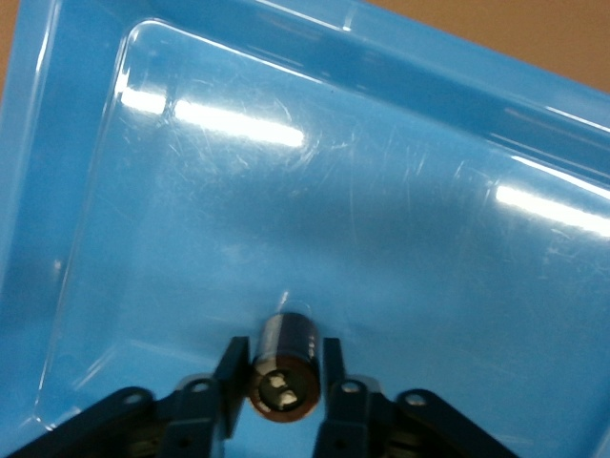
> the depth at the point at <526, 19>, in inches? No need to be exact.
I'd estimate 6in.
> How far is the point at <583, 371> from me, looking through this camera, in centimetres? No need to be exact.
About 19cm.
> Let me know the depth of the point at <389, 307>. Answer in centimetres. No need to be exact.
About 18cm.
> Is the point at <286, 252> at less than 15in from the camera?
yep
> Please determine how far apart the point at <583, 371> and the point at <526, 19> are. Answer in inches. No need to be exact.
That's roughly 7in.
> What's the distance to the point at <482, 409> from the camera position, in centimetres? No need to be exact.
It's roughly 19cm from the lens.
